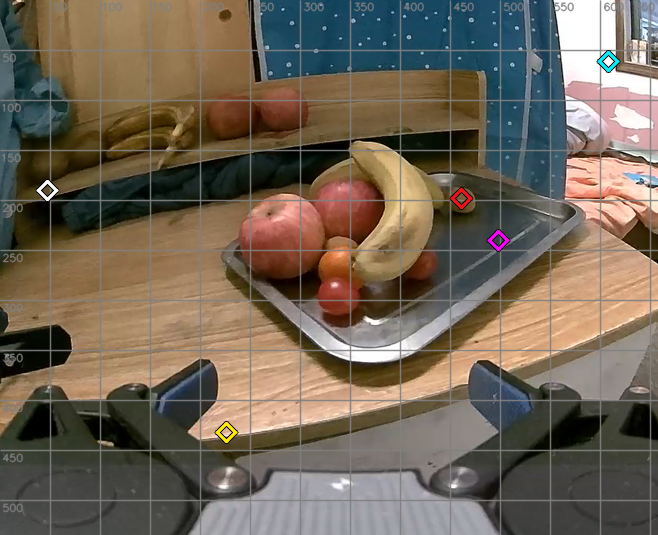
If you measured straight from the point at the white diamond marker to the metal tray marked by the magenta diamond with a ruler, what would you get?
0.545 meters
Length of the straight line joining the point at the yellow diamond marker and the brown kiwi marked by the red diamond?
0.299 meters
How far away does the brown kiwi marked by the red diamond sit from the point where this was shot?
0.363 meters
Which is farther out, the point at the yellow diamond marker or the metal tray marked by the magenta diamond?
the metal tray marked by the magenta diamond
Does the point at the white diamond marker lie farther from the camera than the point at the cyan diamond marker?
nope
